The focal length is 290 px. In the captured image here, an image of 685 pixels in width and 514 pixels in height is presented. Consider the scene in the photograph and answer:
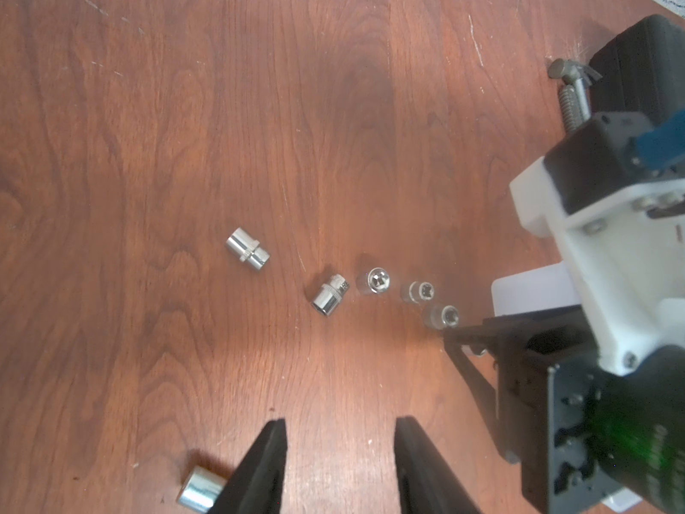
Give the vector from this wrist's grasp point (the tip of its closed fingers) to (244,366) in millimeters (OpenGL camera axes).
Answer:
(-62, -12, -84)

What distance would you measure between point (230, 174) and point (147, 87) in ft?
0.23

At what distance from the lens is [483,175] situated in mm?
273

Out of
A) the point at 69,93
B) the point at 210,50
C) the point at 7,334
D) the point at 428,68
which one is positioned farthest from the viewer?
the point at 428,68

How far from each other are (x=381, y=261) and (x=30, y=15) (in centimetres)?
25.6

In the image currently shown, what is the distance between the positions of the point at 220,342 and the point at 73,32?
0.20 meters

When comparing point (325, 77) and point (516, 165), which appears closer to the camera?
point (325, 77)

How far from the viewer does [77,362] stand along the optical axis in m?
0.15

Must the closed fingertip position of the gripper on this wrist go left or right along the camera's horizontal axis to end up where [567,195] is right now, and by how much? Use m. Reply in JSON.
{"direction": "right", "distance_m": 0.102}

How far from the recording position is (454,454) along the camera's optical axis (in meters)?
0.22

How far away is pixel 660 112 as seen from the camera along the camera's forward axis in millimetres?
283

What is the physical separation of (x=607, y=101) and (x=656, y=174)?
0.31m

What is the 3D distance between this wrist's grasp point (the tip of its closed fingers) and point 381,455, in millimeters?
132

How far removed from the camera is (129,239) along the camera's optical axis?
0.17 meters

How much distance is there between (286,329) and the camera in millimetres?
190

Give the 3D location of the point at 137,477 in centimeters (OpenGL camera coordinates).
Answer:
(-11.0, -11.1, -15.2)

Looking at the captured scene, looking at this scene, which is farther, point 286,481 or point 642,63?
point 642,63

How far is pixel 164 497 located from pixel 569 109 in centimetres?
47.6

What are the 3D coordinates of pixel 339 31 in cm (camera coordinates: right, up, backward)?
(-0.3, 17.5, -24.4)

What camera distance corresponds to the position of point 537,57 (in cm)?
32.9

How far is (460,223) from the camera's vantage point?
0.26m

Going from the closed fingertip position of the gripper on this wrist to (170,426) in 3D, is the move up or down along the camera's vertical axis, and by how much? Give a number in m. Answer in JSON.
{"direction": "down", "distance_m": 0.037}

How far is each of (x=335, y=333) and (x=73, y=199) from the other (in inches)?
6.75

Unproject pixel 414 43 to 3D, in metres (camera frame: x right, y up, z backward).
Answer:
(0.066, 0.184, -0.269)

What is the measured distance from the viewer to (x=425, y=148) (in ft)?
0.84

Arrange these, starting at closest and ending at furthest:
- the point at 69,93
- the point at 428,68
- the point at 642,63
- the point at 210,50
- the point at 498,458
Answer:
the point at 69,93, the point at 210,50, the point at 498,458, the point at 428,68, the point at 642,63

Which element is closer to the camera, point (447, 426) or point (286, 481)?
point (286, 481)
